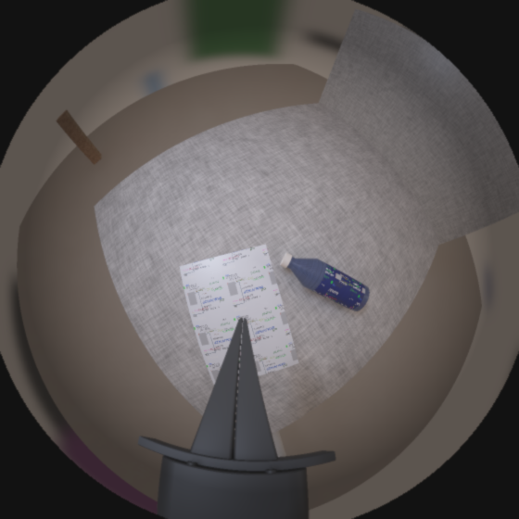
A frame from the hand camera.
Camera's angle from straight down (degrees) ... 12
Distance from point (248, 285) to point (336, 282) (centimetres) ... 19
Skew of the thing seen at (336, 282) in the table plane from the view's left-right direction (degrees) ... 26
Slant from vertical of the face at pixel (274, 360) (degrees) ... 90
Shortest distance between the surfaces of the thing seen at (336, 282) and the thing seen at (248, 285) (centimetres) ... 3
